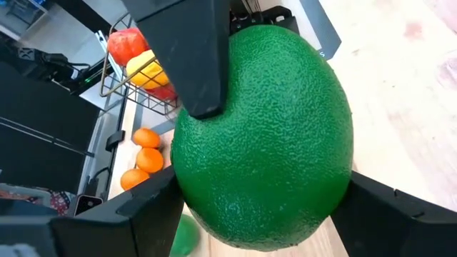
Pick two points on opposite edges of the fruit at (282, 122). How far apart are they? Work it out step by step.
Physical span ≈ 7.1 cm
Edges: (209, 232), (324, 61)
Apparent span = √((324 - 209)² + (232 - 61)²) = 206 px
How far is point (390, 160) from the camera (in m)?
0.226
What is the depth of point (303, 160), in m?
0.068
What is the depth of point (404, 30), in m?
0.277
